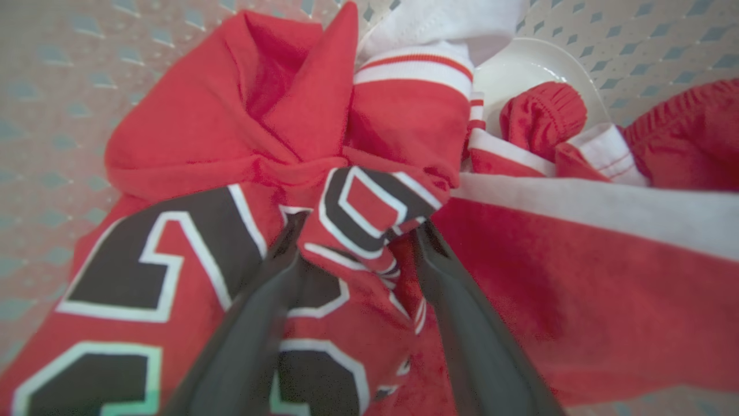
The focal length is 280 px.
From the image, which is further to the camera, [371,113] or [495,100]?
[495,100]

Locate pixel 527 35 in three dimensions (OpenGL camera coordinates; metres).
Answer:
(0.079, 0.081, -0.136)

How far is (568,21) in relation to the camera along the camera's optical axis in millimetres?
123

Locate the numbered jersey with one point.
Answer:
(357, 202)

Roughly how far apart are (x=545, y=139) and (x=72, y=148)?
182 mm

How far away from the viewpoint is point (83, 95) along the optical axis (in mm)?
86

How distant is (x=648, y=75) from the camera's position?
0.379ft

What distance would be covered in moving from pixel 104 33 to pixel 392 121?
0.087m

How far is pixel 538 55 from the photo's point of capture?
0.144 metres

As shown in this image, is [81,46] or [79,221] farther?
[79,221]

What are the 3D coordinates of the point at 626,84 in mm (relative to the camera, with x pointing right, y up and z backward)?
(120, 53, -126)

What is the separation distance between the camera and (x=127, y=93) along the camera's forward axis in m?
0.095

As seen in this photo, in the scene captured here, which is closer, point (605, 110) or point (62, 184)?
point (62, 184)

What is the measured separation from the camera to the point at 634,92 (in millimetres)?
124

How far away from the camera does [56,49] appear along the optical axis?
0.072 m

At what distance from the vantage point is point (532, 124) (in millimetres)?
126

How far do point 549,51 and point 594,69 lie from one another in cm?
2.3

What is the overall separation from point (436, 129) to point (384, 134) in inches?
0.67
